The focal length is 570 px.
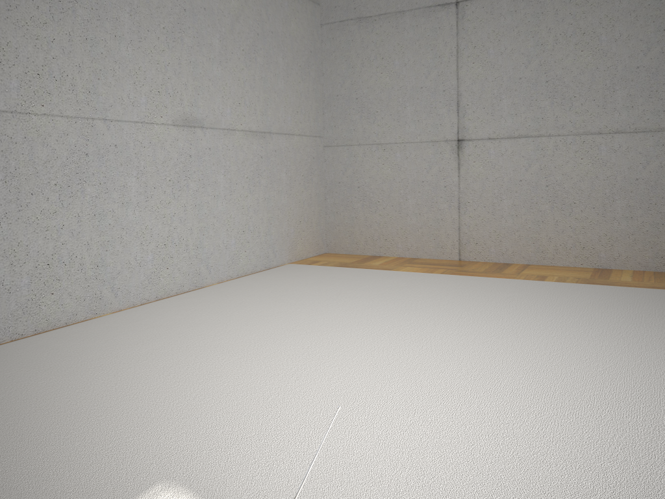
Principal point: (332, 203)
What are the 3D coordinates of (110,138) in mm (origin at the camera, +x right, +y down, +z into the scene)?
(-1366, -402, 3524)

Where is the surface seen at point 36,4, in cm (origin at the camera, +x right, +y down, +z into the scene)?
(-160, -107, 310)

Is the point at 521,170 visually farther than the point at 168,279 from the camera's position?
Yes

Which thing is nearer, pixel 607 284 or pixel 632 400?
pixel 632 400

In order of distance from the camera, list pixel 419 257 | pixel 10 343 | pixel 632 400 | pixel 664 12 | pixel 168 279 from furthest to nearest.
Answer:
pixel 419 257 → pixel 664 12 → pixel 168 279 → pixel 10 343 → pixel 632 400

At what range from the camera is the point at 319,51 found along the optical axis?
5768mm

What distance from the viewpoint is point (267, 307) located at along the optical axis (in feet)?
11.8

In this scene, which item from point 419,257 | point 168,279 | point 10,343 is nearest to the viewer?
point 10,343

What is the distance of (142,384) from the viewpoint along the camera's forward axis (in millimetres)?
2316

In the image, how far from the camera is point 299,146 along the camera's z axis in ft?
17.9

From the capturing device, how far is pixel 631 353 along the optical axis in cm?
257

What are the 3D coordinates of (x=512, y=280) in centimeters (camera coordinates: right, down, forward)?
(134, 57, 426)

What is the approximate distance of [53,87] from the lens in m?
3.19

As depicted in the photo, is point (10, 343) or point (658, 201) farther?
point (658, 201)

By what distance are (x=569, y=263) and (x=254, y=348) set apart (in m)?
3.11

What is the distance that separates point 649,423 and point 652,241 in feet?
9.92

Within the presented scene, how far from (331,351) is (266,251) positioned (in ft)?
7.83

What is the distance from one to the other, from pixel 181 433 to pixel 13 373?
3.55 ft

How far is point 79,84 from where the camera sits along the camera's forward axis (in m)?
3.33

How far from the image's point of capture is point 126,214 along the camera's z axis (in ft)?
12.0

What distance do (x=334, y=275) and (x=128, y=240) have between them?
1.66 metres

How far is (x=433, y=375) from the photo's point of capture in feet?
7.71

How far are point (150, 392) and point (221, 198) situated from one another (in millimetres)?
2352
